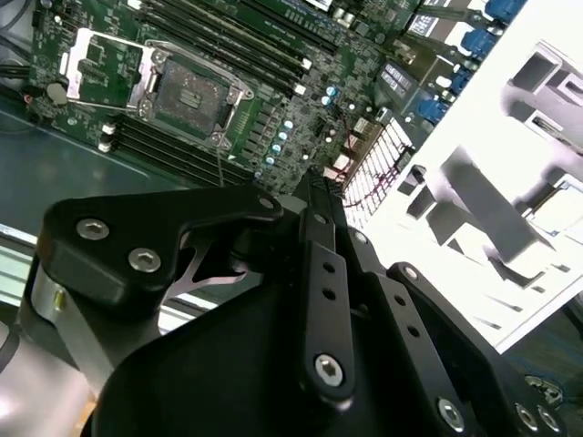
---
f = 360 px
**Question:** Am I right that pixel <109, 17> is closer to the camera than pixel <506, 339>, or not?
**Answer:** yes

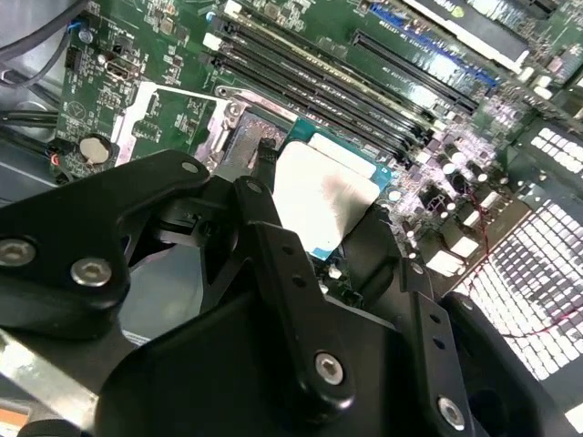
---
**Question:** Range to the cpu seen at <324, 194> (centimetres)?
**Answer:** It's about 14cm away.

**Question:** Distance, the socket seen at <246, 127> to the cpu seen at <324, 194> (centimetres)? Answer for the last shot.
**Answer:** Looks like 12cm.

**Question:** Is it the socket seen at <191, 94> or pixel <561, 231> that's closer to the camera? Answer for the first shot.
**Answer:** Going with the socket seen at <191, 94>.

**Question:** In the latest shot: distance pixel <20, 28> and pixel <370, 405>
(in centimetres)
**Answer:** About 30cm.

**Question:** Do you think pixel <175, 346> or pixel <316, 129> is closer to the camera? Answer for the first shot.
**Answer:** Pixel <175, 346> is closer to the camera.

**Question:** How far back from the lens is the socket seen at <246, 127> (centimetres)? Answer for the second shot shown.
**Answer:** It's roughly 24cm from the lens.

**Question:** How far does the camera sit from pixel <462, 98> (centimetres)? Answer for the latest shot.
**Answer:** Looks like 22cm.

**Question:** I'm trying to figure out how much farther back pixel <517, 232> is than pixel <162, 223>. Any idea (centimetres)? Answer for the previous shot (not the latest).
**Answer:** That's about 19cm.

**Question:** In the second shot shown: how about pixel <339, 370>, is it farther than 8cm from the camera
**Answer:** no

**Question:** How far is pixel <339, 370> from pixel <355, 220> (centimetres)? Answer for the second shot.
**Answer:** approx 9cm

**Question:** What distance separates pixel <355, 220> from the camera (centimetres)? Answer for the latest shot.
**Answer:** 15cm or so.

